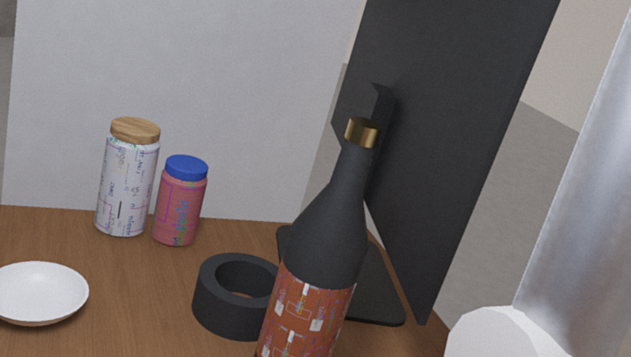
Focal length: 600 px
How far away does the bowl located at (39, 293) sit from the point where this was shot?
26.0 inches.

How far does the point at (602, 127) lie from the point of view of this shot?
15.1 inches.

Is the monitor located at (430, 132) nearer than 9.9 inches to the camera or not?
Nope.

The jar located at (179, 200) or the point at (42, 285): which one is nearer the camera?
The point at (42, 285).

Please estimate how far the point at (10, 162) lies from the jar located at (179, 200).
18.4 inches.

